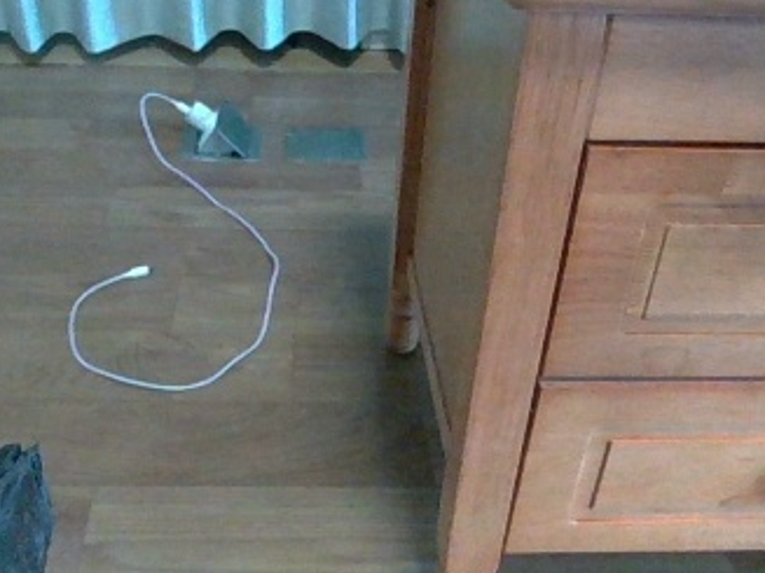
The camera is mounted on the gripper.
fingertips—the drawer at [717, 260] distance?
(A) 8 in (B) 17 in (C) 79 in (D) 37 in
B
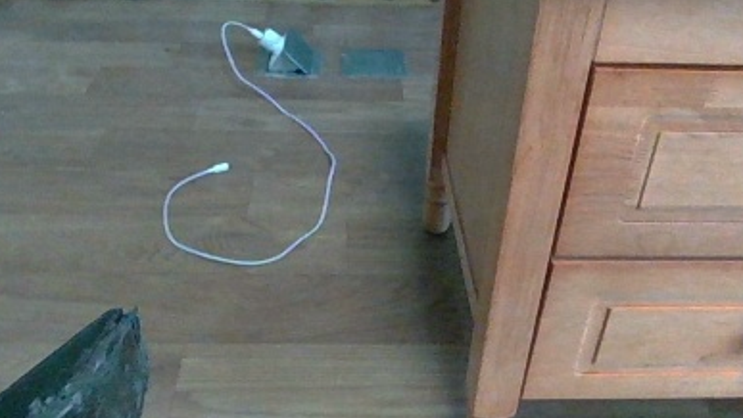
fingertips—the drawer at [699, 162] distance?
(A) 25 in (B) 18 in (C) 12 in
B
